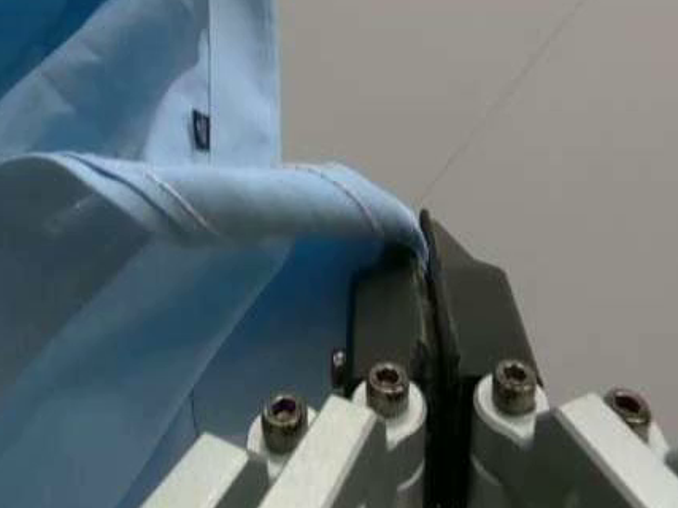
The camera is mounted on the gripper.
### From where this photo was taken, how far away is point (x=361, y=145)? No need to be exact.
76 cm

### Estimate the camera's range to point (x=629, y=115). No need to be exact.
58 cm

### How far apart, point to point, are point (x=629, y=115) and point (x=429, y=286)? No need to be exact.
58 cm

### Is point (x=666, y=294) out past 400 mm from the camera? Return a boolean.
true

